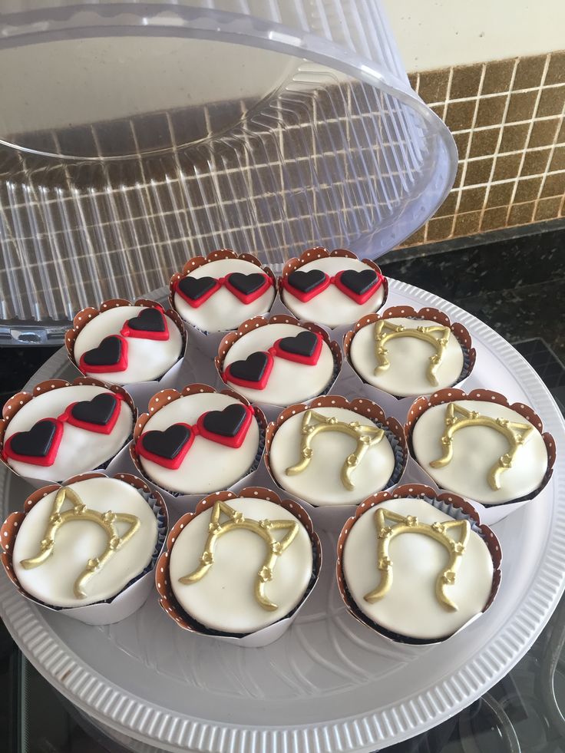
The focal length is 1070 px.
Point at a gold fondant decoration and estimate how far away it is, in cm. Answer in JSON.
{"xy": [256, 528], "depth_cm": 48.0}
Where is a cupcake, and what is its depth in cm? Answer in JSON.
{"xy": [239, 565], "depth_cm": 47.3}
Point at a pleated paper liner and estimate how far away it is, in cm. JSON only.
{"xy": [227, 637], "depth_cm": 46.0}
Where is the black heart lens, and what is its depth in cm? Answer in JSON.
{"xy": [166, 440], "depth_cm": 50.9}
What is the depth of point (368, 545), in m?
0.476
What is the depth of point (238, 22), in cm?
36.7
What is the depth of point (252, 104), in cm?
59.3
